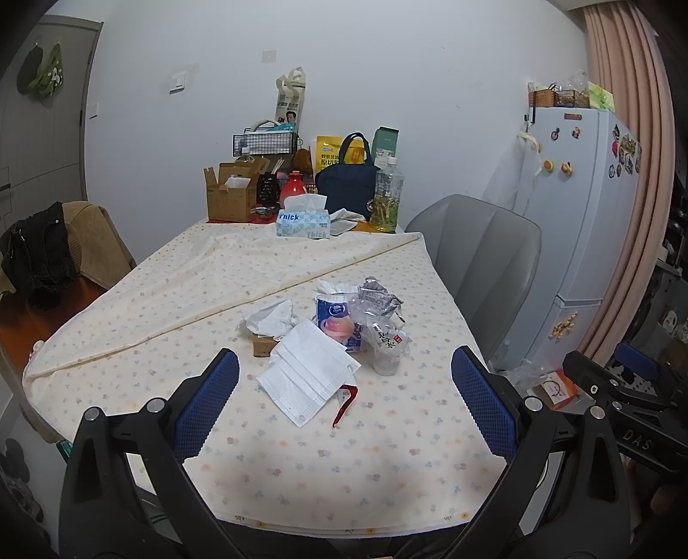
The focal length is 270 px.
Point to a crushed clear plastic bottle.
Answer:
(385, 344)

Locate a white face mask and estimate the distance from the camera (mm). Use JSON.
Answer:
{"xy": [308, 372], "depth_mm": 272}

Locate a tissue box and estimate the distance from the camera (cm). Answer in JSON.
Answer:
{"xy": [303, 222], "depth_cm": 64.5}

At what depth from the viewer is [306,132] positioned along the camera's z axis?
1039mm

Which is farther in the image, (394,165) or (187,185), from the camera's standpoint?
(187,185)

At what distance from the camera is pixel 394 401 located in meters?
0.270

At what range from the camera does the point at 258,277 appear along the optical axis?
0.479m

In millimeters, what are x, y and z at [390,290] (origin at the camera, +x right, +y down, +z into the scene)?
(87, 29, 489)

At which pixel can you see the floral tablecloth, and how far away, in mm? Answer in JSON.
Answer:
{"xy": [301, 465], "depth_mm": 193}

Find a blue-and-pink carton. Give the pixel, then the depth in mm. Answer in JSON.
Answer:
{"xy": [338, 323], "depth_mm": 326}

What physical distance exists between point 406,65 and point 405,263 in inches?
38.34

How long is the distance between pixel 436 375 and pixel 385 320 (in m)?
0.122

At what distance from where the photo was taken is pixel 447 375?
0.309 meters

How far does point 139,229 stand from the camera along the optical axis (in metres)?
1.187

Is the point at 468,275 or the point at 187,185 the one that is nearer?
the point at 468,275

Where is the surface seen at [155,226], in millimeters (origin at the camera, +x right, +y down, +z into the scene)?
(-1048, -272, 1188)

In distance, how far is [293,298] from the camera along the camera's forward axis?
1.415ft

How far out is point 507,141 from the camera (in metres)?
1.033

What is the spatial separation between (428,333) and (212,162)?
1197mm

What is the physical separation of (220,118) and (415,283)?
1.130 metres

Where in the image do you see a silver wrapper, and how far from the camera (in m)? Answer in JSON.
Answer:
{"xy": [379, 297], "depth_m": 0.341}

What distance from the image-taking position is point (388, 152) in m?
1.025

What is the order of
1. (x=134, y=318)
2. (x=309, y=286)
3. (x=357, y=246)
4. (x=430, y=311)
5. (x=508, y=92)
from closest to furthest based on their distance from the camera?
1. (x=134, y=318)
2. (x=430, y=311)
3. (x=309, y=286)
4. (x=357, y=246)
5. (x=508, y=92)
